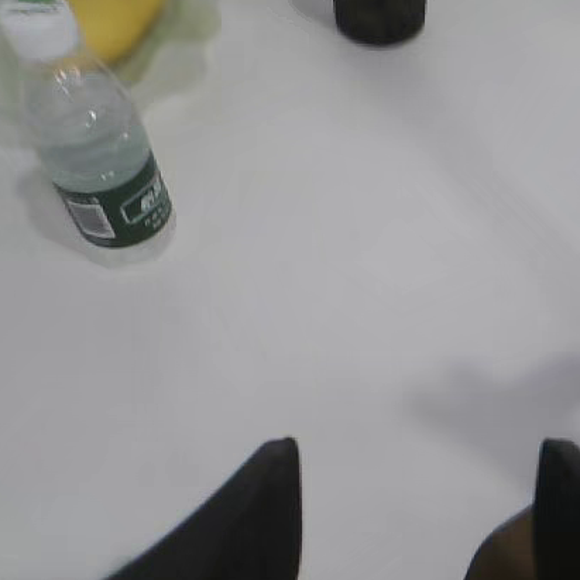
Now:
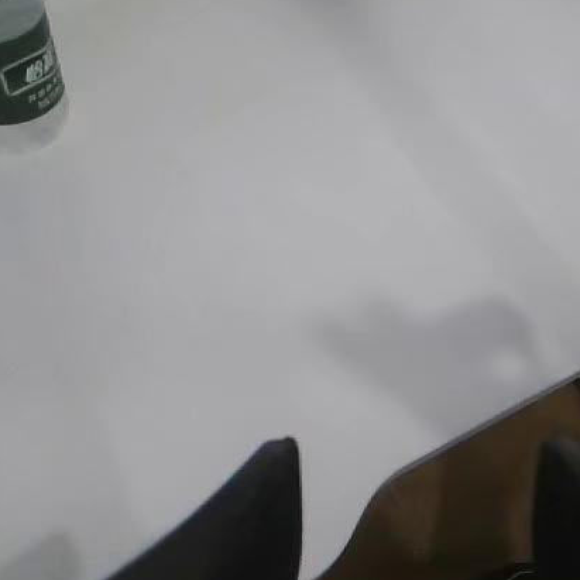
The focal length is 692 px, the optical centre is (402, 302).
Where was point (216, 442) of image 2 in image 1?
[330, 513]
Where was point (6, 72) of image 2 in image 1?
[125, 206]
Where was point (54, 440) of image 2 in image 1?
hidden
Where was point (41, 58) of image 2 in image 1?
[152, 188]
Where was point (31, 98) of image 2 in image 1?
[147, 221]
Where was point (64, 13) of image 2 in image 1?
[161, 131]
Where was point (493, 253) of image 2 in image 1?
[564, 307]
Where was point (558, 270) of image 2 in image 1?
out of view
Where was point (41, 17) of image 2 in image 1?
[149, 156]
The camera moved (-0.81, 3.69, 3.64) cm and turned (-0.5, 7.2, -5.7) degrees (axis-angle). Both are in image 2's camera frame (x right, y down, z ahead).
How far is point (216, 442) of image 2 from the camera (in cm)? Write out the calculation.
Match in image 1: (330, 513)
Lens distortion: small
With the camera's turn undone = (330, 513) rotated by (0.5, -7.2, 5.7) degrees = (220, 499)
Disparity in y = 499 - 442 = 57 px
Pixels from centre = 499 - 302 = 197 px
Depth = (focal length · move down - pixels from centre · move ahead) / disparity = (692 · 3.69 - 197 · 3.64) / 57 = (2553.48 - 717.08) / 57 = 1836.4 / 57 = 32.2 cm
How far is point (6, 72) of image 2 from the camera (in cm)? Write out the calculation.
Match in image 1: (125, 206)
Lens distortion: small
With the camera's turn undone = (125, 206) rotated by (0.5, -7.2, 5.7) degrees = (30, 161)
Disparity in y = 161 - 72 = 89 px
Pixels from centre = 161 - 302 = -141 px
Depth = (focal length · move down - pixels from centre · move ahead) / disparity = (692 · 3.69 - (-141) · 3.64) / 89 = (2553.48 - (-513.24)) / 89 = 3066.72 / 89 = 34.5 cm
